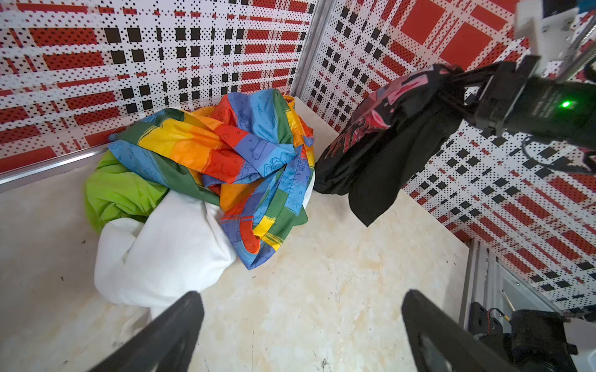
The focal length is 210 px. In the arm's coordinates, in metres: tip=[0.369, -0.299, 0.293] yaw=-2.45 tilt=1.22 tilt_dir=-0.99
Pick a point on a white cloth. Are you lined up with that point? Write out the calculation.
White cloth: pixel (168, 257)
Spot straight below the gripper: (242, 362)
Offset right in the image ≈ -0.121 m
Offset up in the image ≈ 0.096 m
Image right, in the arm's axes = (cos(yaw), sin(yaw)) = (cos(-2.45), sin(-2.45)) = (-0.770, -0.638)
Image up, in the arm's axes = (-sin(yaw), cos(yaw)) = (0.638, -0.770)
Move = offset right × image right + offset up × image up = -0.121 × (-0.770, -0.638) + 0.096 × (0.638, -0.770) = (0.154, 0.003) m
Target = tip + move = (0.369, -0.299) + (0.154, 0.003) = (0.523, -0.296) m
Distance to move = √(0.154² + 0.003²) = 0.154 m
Lined up (within 0.02 m)? 0.154 ≥ 0.02, so no
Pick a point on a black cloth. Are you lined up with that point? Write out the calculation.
Black cloth: pixel (398, 129)
Spot straight below the gripper: (242, 362)
Offset right in the image ≈ 0.183 m
Offset up in the image ≈ 0.267 m
Image right, in the arm's axes = (cos(yaw), sin(yaw)) = (cos(-2.45), sin(-2.45)) = (-0.770, -0.638)
Image up, in the arm's axes = (-sin(yaw), cos(yaw)) = (0.638, -0.770)
Move = offset right × image right + offset up × image up = 0.183 × (-0.770, -0.638) + 0.267 × (0.638, -0.770) = (0.029, -0.322) m
Target = tip + move = (0.369, -0.299) + (0.029, -0.322) = (0.398, -0.621) m
Distance to move = √(0.029² + (-0.322)²) = 0.323 m
Lined up (within 0.02 m)? 0.323 ≥ 0.02, so no
